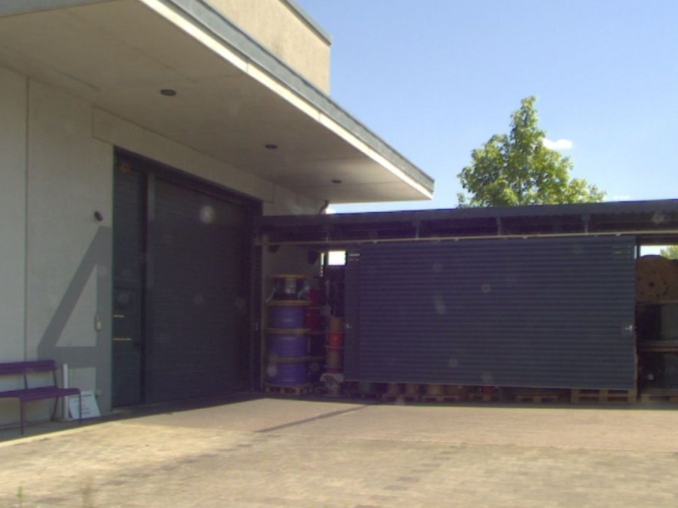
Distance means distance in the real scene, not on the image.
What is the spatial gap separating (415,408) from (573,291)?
361cm

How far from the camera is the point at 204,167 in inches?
591

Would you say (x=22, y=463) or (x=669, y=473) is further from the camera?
(x=22, y=463)

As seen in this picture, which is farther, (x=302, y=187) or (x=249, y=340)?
(x=302, y=187)

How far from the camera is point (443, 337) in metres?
14.8

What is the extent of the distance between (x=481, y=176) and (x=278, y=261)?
27.0ft

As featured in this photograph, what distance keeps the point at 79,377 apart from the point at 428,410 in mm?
5906

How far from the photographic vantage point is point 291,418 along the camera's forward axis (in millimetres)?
11951

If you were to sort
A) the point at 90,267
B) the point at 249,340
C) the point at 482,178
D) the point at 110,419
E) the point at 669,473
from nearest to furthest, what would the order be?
the point at 669,473 < the point at 110,419 < the point at 90,267 < the point at 249,340 < the point at 482,178

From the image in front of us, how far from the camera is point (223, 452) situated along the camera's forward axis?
27.8 feet

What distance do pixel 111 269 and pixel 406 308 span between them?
5.79 m

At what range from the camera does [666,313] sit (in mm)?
13749

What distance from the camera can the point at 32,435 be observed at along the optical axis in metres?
9.54

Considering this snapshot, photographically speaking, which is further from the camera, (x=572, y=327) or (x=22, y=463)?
(x=572, y=327)

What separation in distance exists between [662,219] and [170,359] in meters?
9.75

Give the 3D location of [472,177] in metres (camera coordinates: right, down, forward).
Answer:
(4.06, -2.24, 23.15)

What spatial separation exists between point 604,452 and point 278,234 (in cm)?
1039

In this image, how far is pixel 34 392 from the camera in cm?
1032

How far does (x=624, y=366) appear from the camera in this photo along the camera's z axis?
44.1ft

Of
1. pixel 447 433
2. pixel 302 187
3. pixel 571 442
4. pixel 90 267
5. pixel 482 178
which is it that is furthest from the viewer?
pixel 482 178

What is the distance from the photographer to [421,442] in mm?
9127

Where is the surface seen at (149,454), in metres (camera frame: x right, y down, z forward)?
(-2.11, 2.16, 8.38)

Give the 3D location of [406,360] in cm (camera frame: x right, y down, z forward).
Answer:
(137, 206, 1495)
